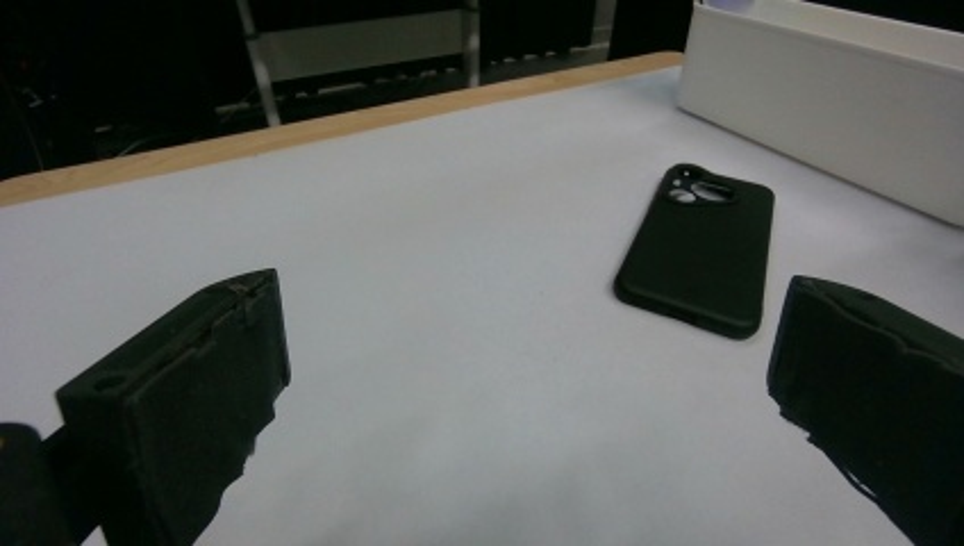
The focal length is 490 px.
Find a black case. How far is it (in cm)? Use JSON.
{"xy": [696, 242], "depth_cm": 30.1}
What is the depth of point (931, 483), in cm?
6.3
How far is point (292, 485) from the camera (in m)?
0.190
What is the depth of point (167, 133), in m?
1.606
